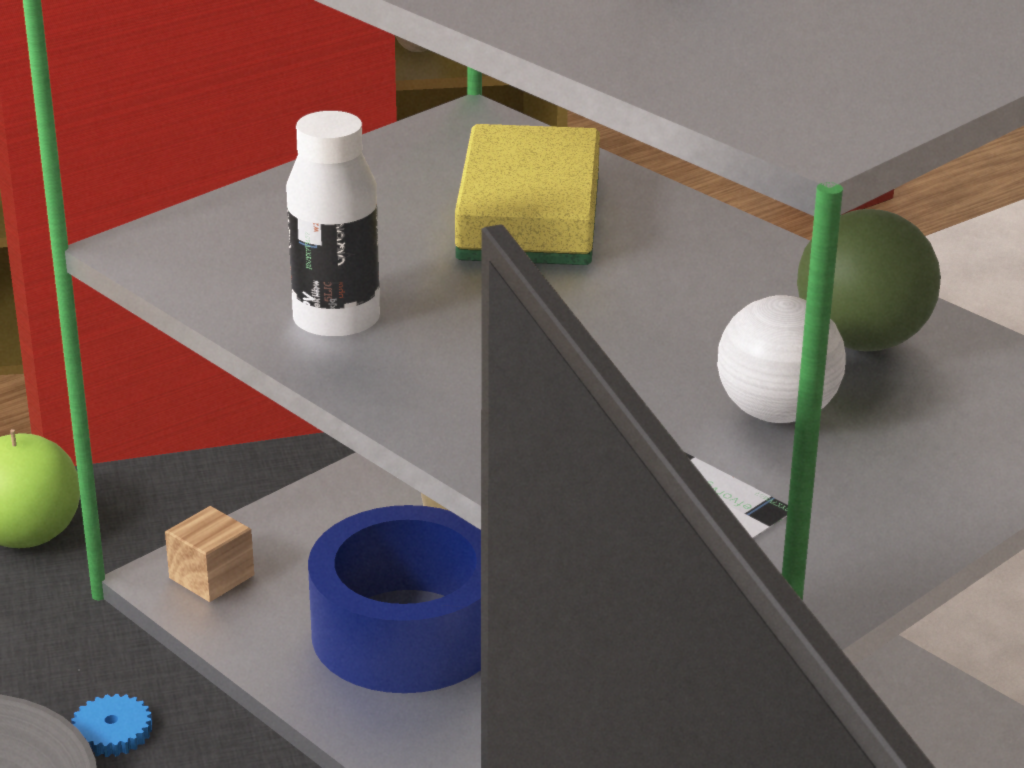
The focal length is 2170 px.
(1) Estimate the true distance between the block near <210, 553> and the ball near <773, 358>. Roughly is fine. Tell me briefly.
Solution: The ball near <773, 358> lies at a distance from the block near <210, 553> of about 39 cm.
(2) How far apart are the gear near <114, 724> and point <485, 351> in real space, point to point? Roughly is fine. Tell me briefly.
Solution: The distance from the gear near <114, 724> to point <485, 351> is 45 cm.
(3) how far away is the ball near <773, 358> from the camera in this shot
Roughly is fine. Tell me briefly.
Solution: The ball near <773, 358> has a depth from the camera of 94 cm.
(4) Please determine how far apart point <748, 230> and the sponge near <530, 191> are. Roughly is fine. Tell me briefly.
Solution: The distance of point <748, 230> from the sponge near <530, 191> is about 12 cm.
(5) Please tell me the depth of point <108, 464> as seen from the camera. Roughly is fine. Tell me briefly.
Solution: In camera coordinates, point <108, 464> has a depth of 134 cm.
(6) how far between point <780, 281> and point <2, 456>
Roughly is fine. Tell me briefly.
Solution: As the crow flies, point <780, 281> to point <2, 456> is 46 cm.
(7) How far is the sponge near <530, 191> from where the picture was taken? Roughly is fine. Tell me briefly.
Solution: The estimated depth of the sponge near <530, 191> from the camera is 111 cm.
